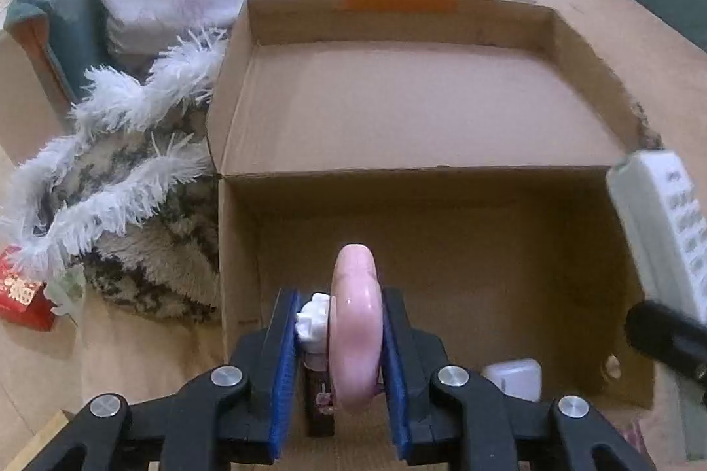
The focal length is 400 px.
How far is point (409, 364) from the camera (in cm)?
8.4
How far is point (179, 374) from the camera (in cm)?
28.3
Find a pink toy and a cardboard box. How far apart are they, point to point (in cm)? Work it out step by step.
Pink toy: at (355, 311), depth: about 9.5 cm
Cardboard box: at (450, 134), depth: about 24.1 cm
Difference in the image plane: about 9.2 cm
Depth difference = 24.1 - 9.5 = 14.6 cm
Straight-line distance = sqrt(difference in the image plane^2 + depth difference^2) = sqrt(9.2^2 + 14.6^2) = 17.3 cm
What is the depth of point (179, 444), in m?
0.057
